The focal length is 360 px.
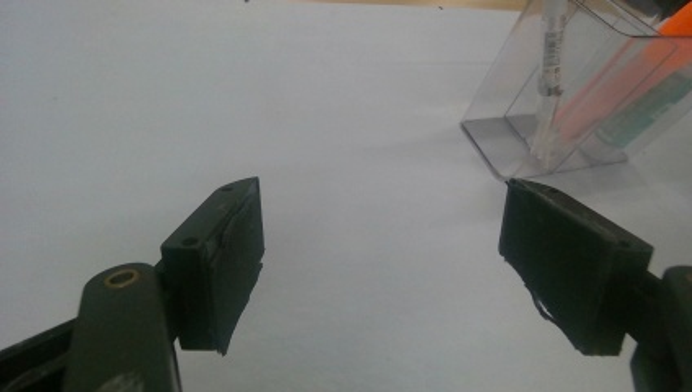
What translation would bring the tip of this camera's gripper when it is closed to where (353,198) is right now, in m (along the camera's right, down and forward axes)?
(-0.006, -0.001, 0.087)

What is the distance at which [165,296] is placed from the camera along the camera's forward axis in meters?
0.064

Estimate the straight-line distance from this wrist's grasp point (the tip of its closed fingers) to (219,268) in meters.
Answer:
0.056

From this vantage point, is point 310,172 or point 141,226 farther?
point 310,172

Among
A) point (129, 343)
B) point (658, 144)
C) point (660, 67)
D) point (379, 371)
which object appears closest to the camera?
point (129, 343)

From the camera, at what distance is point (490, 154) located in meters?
0.242

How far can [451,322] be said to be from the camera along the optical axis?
16.4 cm

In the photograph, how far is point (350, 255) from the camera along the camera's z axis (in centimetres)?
17.6

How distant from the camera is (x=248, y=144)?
210 millimetres

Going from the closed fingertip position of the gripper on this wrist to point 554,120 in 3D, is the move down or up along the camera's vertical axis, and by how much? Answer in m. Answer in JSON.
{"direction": "up", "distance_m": 0.045}

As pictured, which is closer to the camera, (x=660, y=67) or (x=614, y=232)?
(x=614, y=232)

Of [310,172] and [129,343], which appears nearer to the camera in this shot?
[129,343]

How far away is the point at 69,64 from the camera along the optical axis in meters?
0.223

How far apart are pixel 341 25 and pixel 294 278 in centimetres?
24.7

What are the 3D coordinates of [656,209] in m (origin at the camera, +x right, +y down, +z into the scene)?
(0.213, 0.009, 0.241)

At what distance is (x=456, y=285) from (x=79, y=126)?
0.721 ft

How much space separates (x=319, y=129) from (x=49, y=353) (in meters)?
0.188

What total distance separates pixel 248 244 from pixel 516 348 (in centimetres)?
14.0

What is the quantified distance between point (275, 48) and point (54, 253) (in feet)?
0.659

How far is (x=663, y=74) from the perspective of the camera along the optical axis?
0.600ft

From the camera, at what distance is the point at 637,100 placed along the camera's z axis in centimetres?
19.6

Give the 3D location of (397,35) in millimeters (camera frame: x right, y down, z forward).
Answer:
(47, -149, 326)

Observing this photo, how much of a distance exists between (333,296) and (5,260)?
137mm

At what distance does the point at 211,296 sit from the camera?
67 mm

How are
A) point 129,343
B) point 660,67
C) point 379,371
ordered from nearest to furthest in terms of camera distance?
point 129,343 < point 379,371 < point 660,67

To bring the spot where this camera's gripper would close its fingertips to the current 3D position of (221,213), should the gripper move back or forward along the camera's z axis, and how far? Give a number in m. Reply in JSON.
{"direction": "back", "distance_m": 0.035}

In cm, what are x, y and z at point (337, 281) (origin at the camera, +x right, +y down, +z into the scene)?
(-0.4, 4.0, 16.7)
